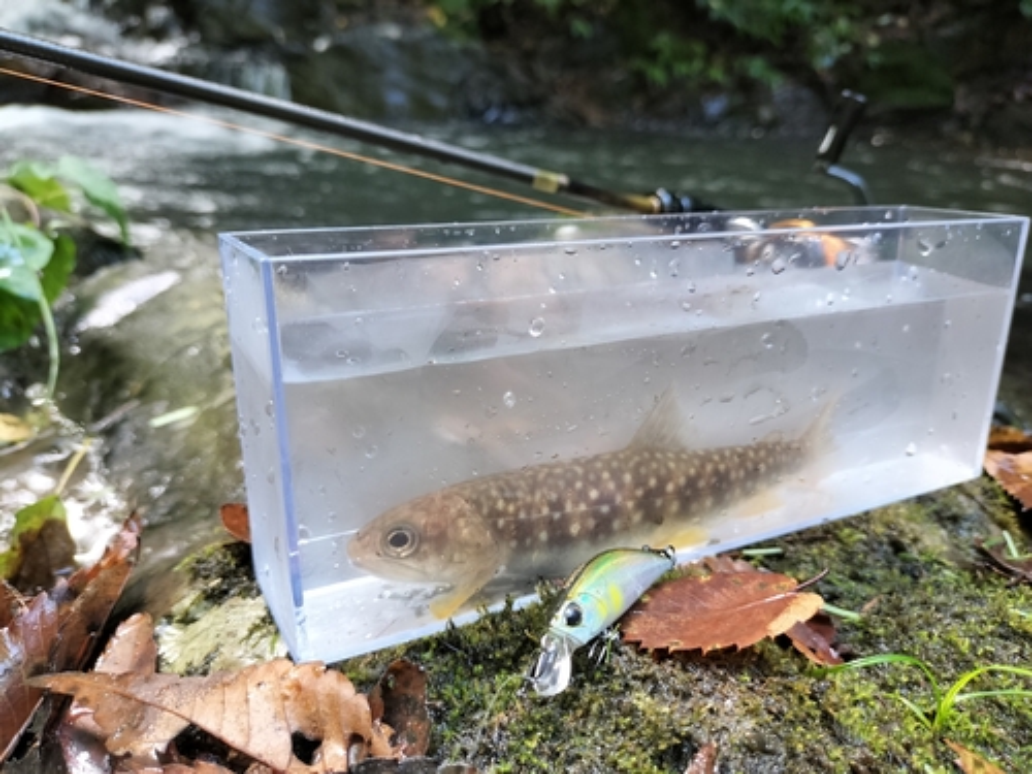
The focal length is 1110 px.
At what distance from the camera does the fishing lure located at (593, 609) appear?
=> 310 millimetres.
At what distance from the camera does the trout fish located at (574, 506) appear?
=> 343 millimetres.
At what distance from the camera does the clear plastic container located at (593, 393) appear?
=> 343 millimetres.
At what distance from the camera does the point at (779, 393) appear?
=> 383 millimetres.
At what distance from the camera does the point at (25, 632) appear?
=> 307 millimetres.
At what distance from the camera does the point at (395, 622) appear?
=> 329 millimetres.
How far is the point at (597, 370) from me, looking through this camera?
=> 340 millimetres.
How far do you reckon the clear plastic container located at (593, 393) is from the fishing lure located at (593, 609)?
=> 68 millimetres.
